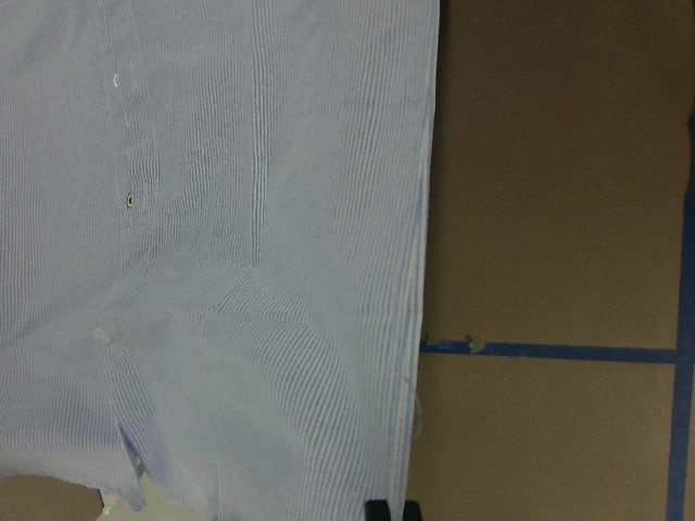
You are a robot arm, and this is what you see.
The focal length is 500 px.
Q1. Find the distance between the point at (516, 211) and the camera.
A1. 31.6 centimeters

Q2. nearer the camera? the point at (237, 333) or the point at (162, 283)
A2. the point at (237, 333)

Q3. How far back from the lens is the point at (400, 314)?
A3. 29.1 centimeters

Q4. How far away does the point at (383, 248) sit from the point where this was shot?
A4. 31.5 centimeters

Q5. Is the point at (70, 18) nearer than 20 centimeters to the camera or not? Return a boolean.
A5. false

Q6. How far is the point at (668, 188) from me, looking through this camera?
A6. 28.5 centimeters

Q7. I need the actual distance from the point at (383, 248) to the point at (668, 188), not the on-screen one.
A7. 16.6 centimeters

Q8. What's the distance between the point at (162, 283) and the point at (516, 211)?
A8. 26.2 centimeters

